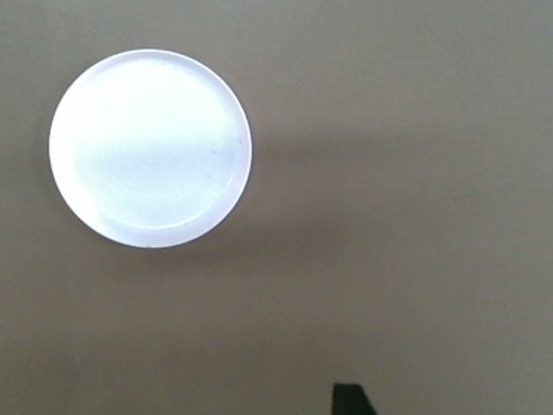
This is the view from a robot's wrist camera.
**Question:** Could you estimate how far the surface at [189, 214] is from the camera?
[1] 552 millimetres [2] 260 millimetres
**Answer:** 1

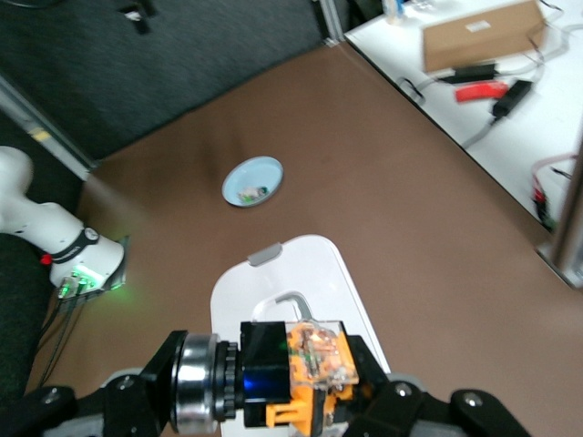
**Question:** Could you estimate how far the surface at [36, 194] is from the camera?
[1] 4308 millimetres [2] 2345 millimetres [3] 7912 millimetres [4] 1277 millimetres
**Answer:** 4

